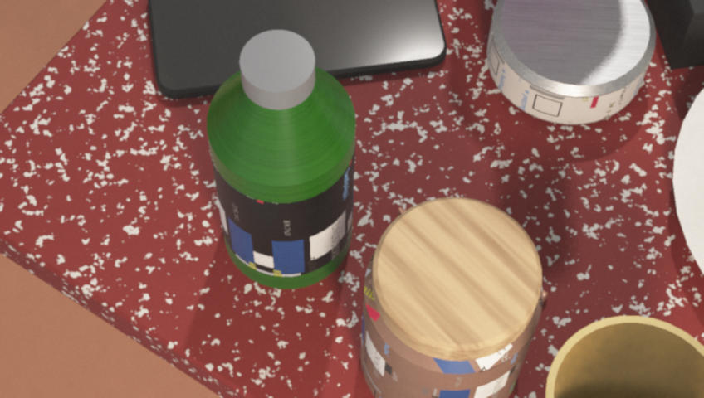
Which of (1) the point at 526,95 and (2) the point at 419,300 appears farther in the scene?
(1) the point at 526,95

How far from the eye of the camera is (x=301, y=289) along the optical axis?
624 millimetres

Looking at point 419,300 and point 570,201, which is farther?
point 570,201

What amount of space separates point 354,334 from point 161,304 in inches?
3.75

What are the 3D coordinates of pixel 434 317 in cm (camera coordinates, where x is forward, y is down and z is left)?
(50.9, 4.7, -3.3)

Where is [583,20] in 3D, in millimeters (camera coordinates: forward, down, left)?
(661, -93, -120)

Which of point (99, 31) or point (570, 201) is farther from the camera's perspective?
point (99, 31)

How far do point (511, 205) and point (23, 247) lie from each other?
0.246m

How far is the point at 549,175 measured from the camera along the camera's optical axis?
65.7 centimetres

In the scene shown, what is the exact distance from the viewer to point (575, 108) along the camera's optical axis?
0.652 meters

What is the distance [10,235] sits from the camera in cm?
63.6

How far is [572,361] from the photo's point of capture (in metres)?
0.515

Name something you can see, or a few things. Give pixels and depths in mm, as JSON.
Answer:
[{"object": "can", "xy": [570, 55], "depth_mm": 650}, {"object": "jar", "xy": [450, 303], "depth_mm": 512}]

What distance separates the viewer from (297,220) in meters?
0.561

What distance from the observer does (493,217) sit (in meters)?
0.531

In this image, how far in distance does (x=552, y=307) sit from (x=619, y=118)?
0.117 metres

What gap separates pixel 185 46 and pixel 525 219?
0.203 m

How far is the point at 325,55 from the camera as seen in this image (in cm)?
68.0
